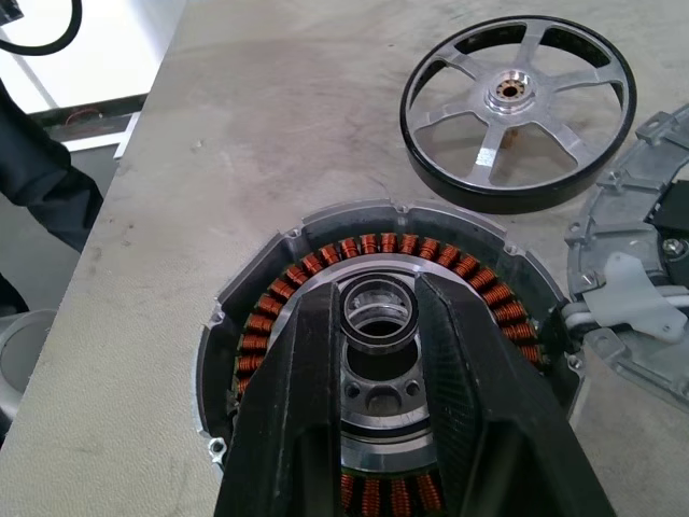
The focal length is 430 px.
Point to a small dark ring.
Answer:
[377, 313]

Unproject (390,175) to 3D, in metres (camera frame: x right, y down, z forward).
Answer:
(0.021, -0.037, 0.187)

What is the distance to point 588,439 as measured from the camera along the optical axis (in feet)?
0.357

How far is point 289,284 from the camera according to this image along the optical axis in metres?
0.126

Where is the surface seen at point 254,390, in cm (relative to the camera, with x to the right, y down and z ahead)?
(-1.4, 2.1, 6.6)

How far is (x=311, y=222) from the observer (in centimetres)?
13.2

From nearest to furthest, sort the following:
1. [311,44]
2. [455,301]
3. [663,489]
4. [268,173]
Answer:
[455,301]
[663,489]
[268,173]
[311,44]

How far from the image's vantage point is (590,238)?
106mm

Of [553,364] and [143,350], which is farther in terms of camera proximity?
[143,350]

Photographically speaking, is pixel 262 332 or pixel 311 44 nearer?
pixel 262 332

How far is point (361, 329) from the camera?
10.8cm

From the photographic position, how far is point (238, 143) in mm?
217

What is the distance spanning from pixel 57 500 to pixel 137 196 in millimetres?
128

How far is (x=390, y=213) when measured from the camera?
5.20 inches

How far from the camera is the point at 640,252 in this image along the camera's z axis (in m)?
0.096

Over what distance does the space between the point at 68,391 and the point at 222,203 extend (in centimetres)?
9.5

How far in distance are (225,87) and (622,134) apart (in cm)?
20.6

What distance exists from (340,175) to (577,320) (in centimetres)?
12.2
